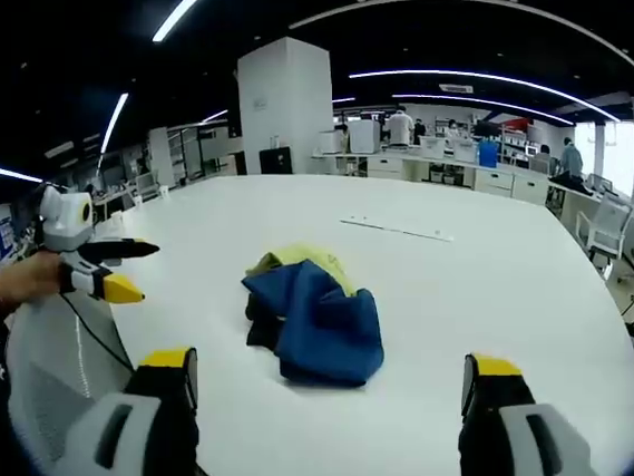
Input: Please compute the straight-line distance between the spot at (213, 118) and the spot at (270, 84).
1. 7.10 meters
2. 13.15 meters
3. 3.83 meters
4. 2.07 meters
Output: 3
Input: Please compute the straight-line distance between the spot at (475, 187) and the spot at (306, 312).
1. 1.58 meters
2. 4.74 meters
3. 2.28 meters
4. 3.29 meters
Output: 3
Input: Please compute the straight-line distance between the spot at (259, 186) and the spot at (318, 407).
1. 0.67 meters
2. 1.17 meters
Output: 2
Input: Is distance camera to the spot at (390, 153) smaller than 5.7 meters?
1. Yes
2. No
Output: 1
Input: Which would the camera see as farther away: the spot at (213, 118) or the spot at (475, 187)?
1. the spot at (213, 118)
2. the spot at (475, 187)
Output: 1
Input: Depth-wise, how much farther is the spot at (270, 84) than the spot at (306, 312)?
1. 3.85 meters
2. 2.37 meters
Output: 2
